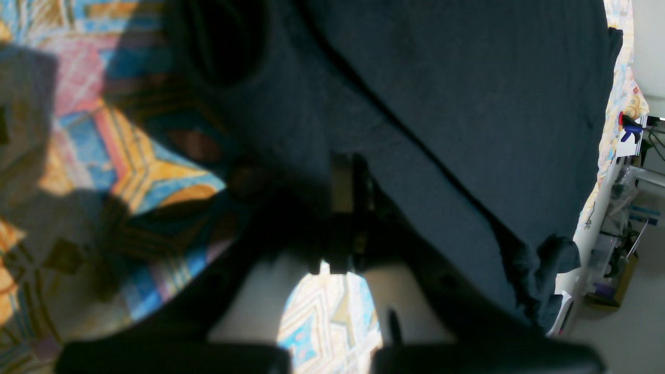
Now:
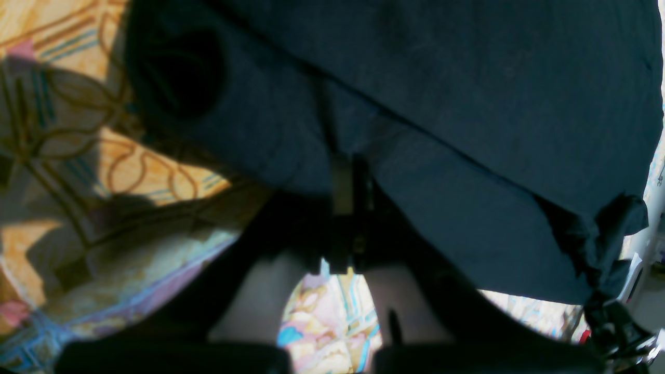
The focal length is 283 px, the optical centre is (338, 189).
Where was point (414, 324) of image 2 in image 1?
on the gripper
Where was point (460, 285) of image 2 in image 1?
on the gripper
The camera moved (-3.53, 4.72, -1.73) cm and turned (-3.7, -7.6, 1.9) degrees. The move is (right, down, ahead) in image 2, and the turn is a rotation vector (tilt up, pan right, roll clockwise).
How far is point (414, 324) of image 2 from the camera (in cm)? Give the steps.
Same point in image 1: it moves with the camera, so can't triangulate
Estimated depth ≈ 6.6 cm
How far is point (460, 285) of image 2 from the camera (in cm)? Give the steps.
Same point in image 1: it moves with the camera, so can't triangulate
Estimated depth ≈ 6.3 cm
